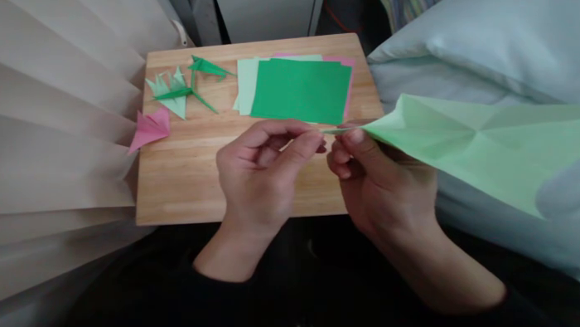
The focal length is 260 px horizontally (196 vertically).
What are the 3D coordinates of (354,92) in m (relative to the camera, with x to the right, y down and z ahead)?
(0.109, -0.157, 0.437)

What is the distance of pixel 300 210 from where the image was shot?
39.7 cm

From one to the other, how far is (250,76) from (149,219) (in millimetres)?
340

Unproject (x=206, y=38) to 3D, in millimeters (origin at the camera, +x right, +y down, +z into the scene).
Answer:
(-263, -527, 737)

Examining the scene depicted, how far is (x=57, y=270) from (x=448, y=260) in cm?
35.0

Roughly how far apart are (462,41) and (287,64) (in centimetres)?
24.5

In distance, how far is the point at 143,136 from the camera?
0.386 metres

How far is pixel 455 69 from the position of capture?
0.380 meters

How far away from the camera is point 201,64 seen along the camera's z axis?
0.395m

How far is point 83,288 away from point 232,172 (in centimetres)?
30.9

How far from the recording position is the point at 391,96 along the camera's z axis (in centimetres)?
43.1

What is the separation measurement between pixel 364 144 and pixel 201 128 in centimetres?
30.5

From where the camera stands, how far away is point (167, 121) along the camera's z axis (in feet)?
1.358

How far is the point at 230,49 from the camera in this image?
435mm

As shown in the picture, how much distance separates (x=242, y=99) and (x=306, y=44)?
186mm

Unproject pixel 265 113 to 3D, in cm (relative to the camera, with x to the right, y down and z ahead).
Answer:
(-4.0, -10.8, 42.0)

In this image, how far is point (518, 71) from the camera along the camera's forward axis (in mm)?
303

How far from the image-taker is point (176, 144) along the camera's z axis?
41.3cm
